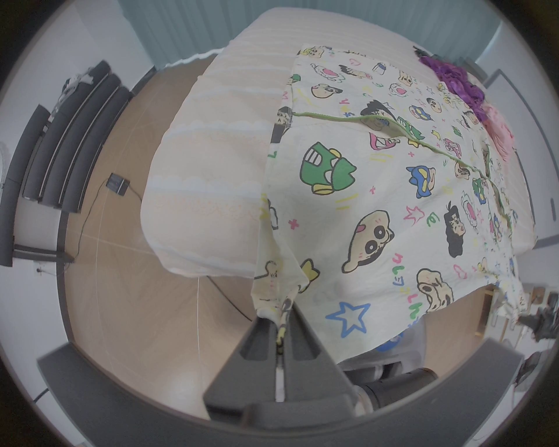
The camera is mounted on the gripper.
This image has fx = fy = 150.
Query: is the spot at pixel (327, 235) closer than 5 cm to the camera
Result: no
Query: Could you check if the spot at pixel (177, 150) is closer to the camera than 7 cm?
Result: no
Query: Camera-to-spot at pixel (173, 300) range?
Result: The camera is 51.2 cm from the spot at pixel (173, 300).
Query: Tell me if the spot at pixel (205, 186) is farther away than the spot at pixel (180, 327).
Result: no
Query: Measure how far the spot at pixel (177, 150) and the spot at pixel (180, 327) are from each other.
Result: Just about 69.0 cm.
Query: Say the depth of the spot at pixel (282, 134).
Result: I'd say 12.7 cm.
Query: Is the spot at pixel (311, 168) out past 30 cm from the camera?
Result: no
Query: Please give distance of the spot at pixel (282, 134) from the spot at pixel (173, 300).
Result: It comes to 71.3 cm.
